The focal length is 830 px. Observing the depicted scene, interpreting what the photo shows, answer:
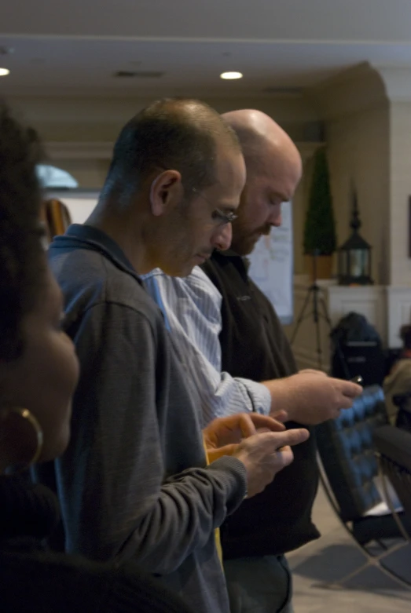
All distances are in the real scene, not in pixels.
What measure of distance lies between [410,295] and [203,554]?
674 centimetres

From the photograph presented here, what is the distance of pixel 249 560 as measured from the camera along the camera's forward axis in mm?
1621

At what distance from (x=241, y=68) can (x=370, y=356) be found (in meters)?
2.79

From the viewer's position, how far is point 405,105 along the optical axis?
760 cm

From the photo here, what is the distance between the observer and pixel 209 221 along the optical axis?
129cm

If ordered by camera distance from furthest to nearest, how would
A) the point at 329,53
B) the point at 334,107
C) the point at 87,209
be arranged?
1. the point at 334,107
2. the point at 329,53
3. the point at 87,209

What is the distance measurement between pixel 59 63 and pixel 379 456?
5116 mm

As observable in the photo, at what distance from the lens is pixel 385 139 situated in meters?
7.70

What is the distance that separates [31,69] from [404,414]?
15.1ft

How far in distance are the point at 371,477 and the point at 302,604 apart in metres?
0.63

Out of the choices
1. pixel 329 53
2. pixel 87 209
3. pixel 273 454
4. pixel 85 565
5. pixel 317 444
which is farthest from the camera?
pixel 329 53

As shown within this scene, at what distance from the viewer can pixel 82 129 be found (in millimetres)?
8883

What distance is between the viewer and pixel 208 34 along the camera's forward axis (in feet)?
20.3

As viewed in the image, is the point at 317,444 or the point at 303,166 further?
the point at 303,166

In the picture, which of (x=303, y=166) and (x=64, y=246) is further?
(x=303, y=166)

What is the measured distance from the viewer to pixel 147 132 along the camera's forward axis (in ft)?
4.07

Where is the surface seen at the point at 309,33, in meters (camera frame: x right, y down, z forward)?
(0.77, -2.04, 6.21)

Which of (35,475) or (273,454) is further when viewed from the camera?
(273,454)

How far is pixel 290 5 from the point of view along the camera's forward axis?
18.1 feet

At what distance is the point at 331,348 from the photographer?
7.50 metres

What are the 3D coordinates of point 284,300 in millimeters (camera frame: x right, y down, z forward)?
(772, -61, 8086)

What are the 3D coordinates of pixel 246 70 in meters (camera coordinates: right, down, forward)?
(0.37, -2.12, 7.46)

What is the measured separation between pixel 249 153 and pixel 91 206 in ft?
7.70
